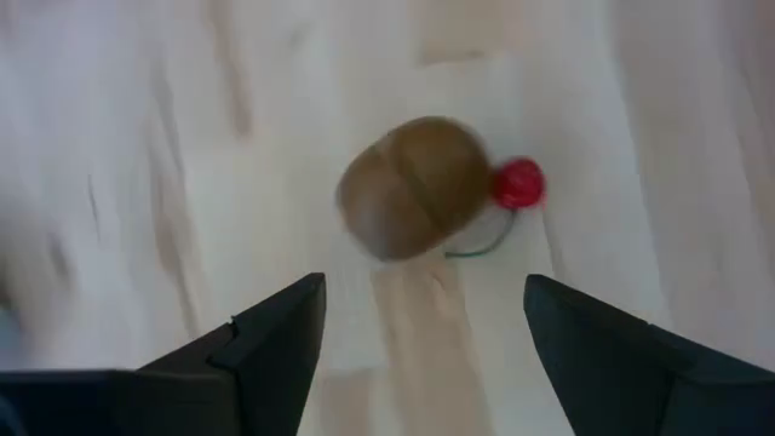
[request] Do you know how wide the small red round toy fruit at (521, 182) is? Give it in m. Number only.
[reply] 0.023
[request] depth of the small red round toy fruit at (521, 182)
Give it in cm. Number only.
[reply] 17.0
